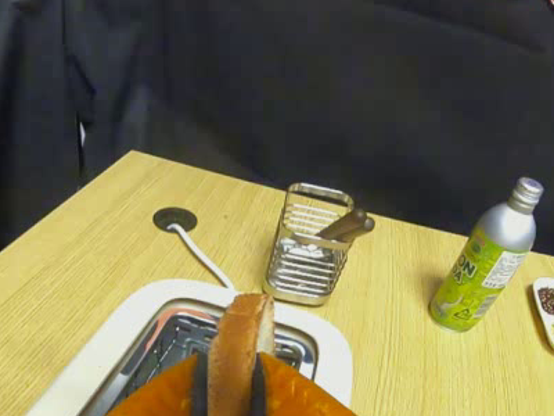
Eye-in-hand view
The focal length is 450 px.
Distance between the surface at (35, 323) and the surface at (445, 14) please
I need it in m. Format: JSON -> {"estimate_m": 0.685}
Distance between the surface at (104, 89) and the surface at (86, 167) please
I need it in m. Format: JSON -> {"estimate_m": 0.210}
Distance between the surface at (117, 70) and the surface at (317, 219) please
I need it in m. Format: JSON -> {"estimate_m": 0.618}
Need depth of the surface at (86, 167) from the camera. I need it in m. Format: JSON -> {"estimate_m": 0.948}
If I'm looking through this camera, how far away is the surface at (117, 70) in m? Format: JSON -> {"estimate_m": 0.850}
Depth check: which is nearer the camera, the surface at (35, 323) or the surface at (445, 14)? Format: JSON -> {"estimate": "surface at (35, 323)"}
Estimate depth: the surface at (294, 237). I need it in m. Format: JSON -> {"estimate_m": 0.465}
